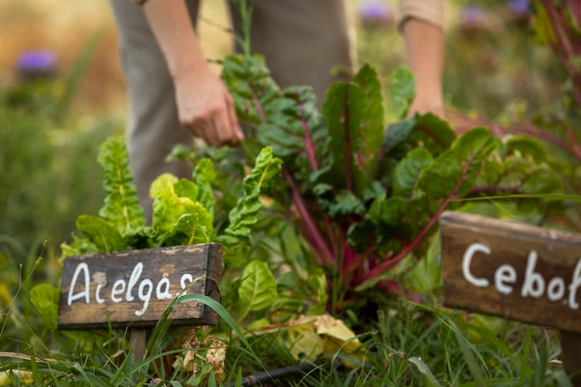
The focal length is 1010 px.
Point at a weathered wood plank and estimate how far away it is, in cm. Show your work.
Pixel: (139, 286)
Edge pixels: (59, 301), (219, 275)
Size in the image = √((219 − 59)² + (301 − 275)²) = 162 px
Actual size ≈ 24.6 cm
Depth = focal length × actual size / size in the image = 1010 × 24.6 / 162 = 153.4 cm
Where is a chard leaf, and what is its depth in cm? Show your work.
Pixel: (368, 127)
Edge pixels: (366, 188), (370, 66)
Size in the image = √((370 − 366)² + (188 − 66)²) = 122 px
Actual size ≈ 21.5 cm
Depth = focal length × actual size / size in the image = 1010 × 21.5 / 122 = 178.0 cm
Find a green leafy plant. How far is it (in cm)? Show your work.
Pixel: (367, 170)
Edge pixels: (197, 153), (559, 189)
Size in the image = √((559 − 197)² + (189 − 153)²) = 364 px
Actual size ≈ 64.5 cm
Depth = focal length × actual size / size in the image = 1010 × 64.5 / 364 = 179.0 cm
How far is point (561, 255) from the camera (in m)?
1.291
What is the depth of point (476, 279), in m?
1.306
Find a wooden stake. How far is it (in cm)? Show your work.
Pixel: (138, 343)
Edge pixels: (138, 329), (138, 362)
Size in the image = 362 − 329 = 33 px
Actual size ≈ 4.9 cm
Depth = focal length × actual size / size in the image = 1010 × 4.9 / 33 = 150.0 cm
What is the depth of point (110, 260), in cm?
159.7
